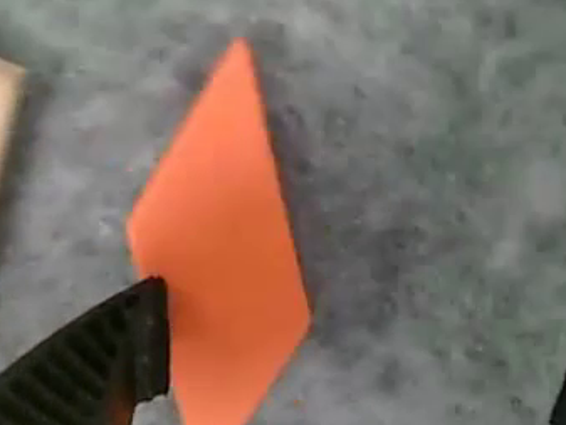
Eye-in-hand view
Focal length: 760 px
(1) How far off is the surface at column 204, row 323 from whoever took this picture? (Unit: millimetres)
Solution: Looks like 129 mm.
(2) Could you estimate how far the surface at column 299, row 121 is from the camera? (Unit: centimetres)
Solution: 12.6 cm from the camera.
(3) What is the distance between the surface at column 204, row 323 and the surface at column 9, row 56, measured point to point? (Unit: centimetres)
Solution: The distance is about 5.5 cm.
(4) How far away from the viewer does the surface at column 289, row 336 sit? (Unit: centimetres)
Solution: Roughly 13.0 cm.
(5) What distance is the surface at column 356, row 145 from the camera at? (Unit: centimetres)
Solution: Estimated at 12.9 cm.
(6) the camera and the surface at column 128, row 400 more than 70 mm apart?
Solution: yes
